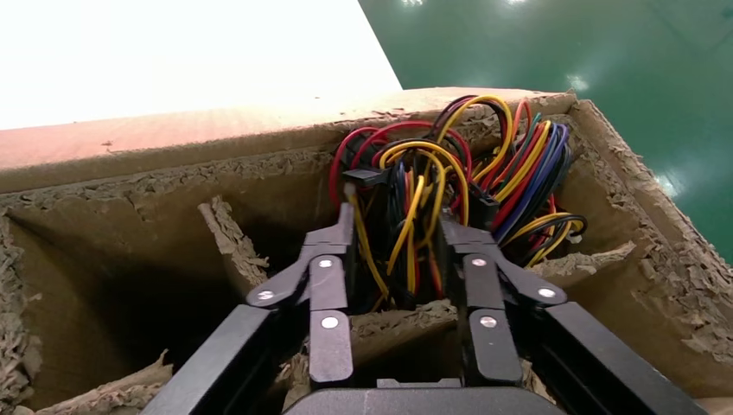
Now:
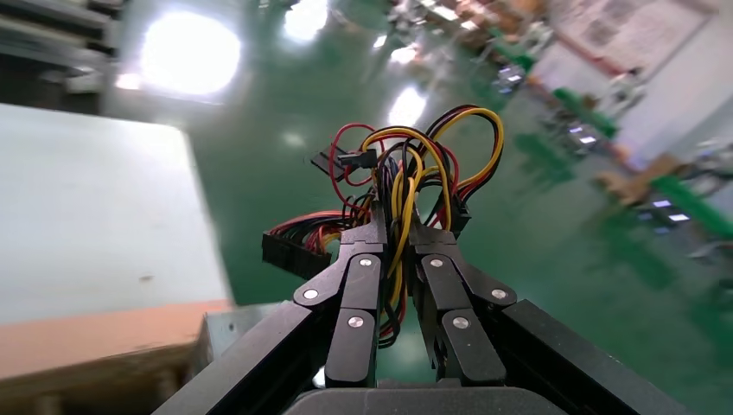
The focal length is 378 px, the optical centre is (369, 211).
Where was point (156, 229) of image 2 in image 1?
[317, 53]
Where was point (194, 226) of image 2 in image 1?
[359, 50]
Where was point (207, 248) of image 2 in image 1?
[378, 76]
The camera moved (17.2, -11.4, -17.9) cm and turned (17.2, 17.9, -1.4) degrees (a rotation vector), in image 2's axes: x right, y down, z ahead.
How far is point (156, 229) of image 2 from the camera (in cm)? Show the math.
In image 1: (317, 53)
Lens distortion: small
Corrected for the turn = (317, 53) rotated by (-17.2, -17.9, 1.4) degrees = (198, 164)
Disparity in y = 164 - 229 = -65 px
Pixels from centre = 164 - 211 = -47 px
Depth = (focal length * move down - pixels from centre * move ahead) / disparity = (378 * (-11.4) - (-47) * (-17.9)) / (-65) = (-4309.2 - 841.3) / (-65) = -5150.5 / (-65) = 79.2 cm
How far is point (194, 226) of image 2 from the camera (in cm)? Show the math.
In image 1: (359, 50)
Lens distortion: small
Corrected for the turn = (359, 50) rotated by (-17.2, -17.9, 1.4) degrees = (243, 166)
Disparity in y = 166 - 226 = -60 px
Pixels from centre = 166 - 211 = -45 px
Depth = (focal length * move down - pixels from centre * move ahead) / disparity = (378 * (-11.4) - (-45) * (-17.9)) / (-60) = (-4309.2 - 805.5) / (-60) = -5114.7 / (-60) = 85.2 cm
